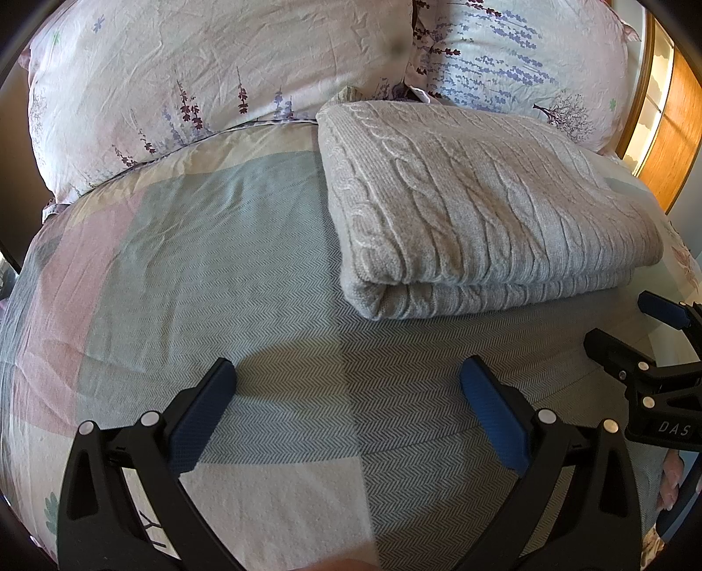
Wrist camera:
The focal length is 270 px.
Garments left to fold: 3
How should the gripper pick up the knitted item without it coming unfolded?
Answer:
Grip all of its folded layers together and lift it slowly, keeping it level.
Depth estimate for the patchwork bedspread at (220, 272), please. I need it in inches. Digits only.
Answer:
5.5
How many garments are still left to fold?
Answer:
There are 3 garments left to fold.
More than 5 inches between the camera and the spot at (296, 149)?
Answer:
yep
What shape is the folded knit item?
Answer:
It is roughly rectangular with soft, rounded edges.
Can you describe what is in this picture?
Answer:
A folded beige cable-knit item lies on a bed with a patchwork-style cover and floral pillows, with black and blue gripper fingers in the foreground.
